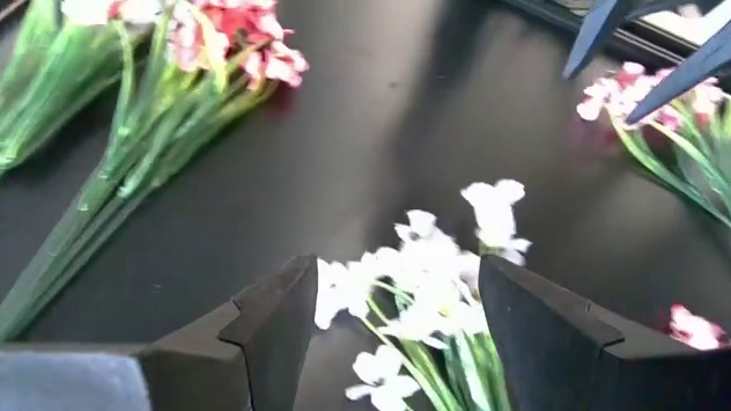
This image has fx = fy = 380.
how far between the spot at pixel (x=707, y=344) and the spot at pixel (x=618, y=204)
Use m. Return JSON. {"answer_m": 0.136}
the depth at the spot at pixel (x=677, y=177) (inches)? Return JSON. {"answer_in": 15.1}
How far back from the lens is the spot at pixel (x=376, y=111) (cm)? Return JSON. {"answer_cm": 31.9}
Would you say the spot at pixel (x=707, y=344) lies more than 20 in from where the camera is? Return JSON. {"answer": false}
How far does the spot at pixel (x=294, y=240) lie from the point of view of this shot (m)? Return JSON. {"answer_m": 0.246}
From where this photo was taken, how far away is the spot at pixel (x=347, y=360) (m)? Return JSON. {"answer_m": 0.220}
